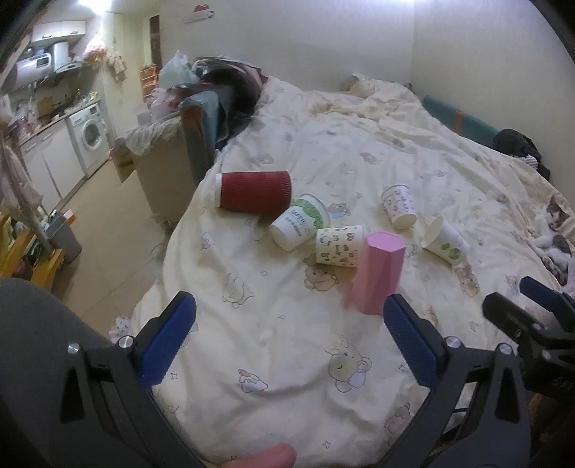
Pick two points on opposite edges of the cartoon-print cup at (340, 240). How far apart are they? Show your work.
True size: about 5.8 cm
Edges: (340, 226), (340, 266)
Size in the image = 266 - 226 = 40 px
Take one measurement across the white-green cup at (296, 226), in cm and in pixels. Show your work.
True size: about 9.6 cm
Edges: (277, 244), (322, 204)
Size in the image = sqrt((322 - 277)^2 + (244 - 204)^2) = 60 px
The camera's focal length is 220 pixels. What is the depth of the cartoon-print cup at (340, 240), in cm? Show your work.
Distance from the camera = focal length * true size / size in the image = 220 * 5.8 / 40 = 31.9 cm
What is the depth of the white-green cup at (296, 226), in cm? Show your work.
Distance from the camera = focal length * true size / size in the image = 220 * 9.6 / 60 = 35.2 cm
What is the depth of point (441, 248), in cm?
32.3
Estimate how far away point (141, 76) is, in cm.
229.2
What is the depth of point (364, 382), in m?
0.194
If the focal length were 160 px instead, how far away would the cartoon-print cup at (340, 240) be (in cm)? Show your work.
Distance from the camera = focal length * true size / size in the image = 160 * 5.8 / 40 = 23.2 cm
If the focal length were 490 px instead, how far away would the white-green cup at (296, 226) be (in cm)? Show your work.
Distance from the camera = focal length * true size / size in the image = 490 * 9.6 / 60 = 78.4 cm
